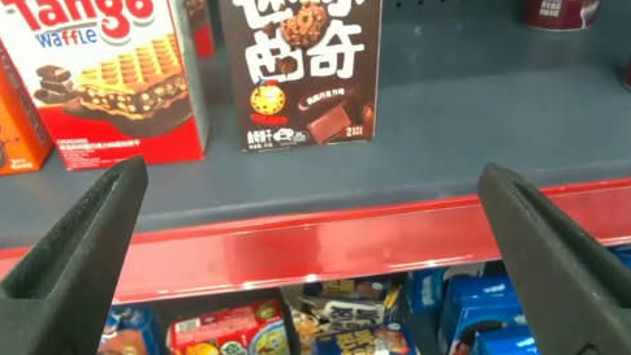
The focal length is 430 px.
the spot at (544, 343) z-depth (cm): 9.5
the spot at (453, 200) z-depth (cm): 25.7
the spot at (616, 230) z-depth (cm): 27.7
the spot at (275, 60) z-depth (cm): 25.8
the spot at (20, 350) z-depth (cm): 6.3
